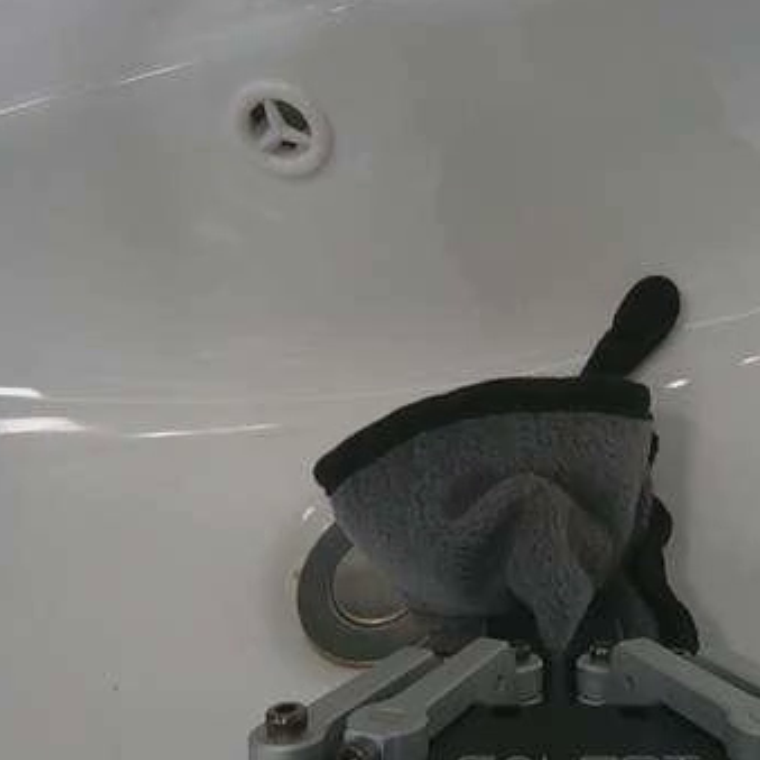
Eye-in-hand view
the round metal drain at (279, 124) grasp width ... 3 cm
the small dark grey towel depth ... 18 cm
range the round metal drain at (279, 124) to the small dark grey towel at (494, 532) ... 14 cm
